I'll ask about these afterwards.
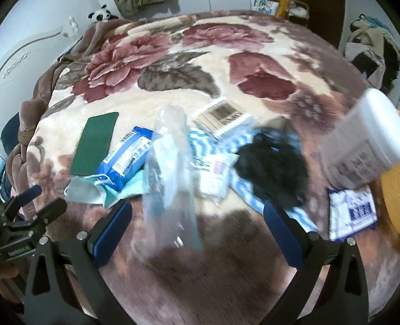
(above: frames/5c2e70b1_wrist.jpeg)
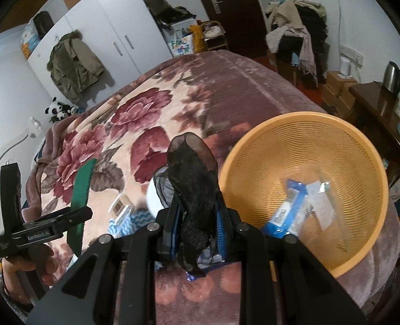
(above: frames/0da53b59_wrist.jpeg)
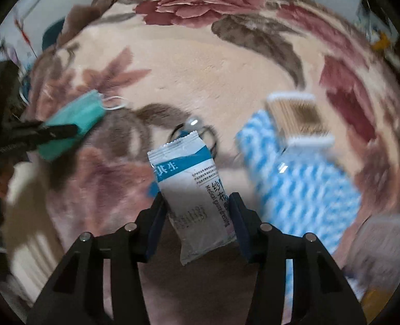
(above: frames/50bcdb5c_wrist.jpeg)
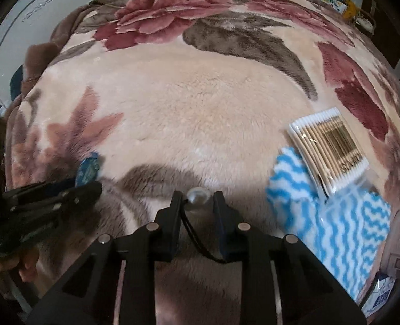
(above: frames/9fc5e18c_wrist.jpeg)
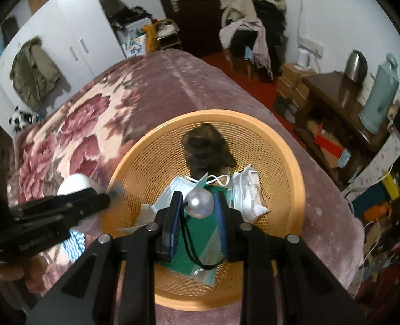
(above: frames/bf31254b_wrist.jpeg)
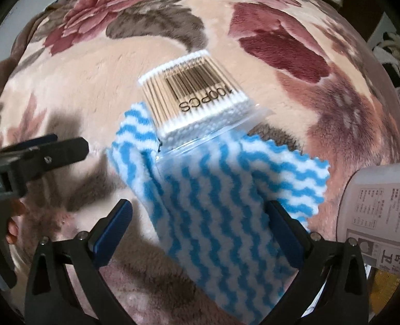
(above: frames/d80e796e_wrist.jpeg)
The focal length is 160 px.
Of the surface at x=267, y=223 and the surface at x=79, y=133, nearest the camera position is the surface at x=267, y=223.
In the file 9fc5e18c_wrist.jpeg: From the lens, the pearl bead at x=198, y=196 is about 4.6 in away.
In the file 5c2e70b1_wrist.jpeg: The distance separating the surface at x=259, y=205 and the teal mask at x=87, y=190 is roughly 8.9 in.
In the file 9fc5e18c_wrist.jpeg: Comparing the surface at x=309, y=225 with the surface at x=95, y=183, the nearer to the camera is the surface at x=309, y=225.
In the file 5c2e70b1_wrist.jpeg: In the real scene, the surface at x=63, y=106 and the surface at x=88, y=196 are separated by 19.6 in, point to point.
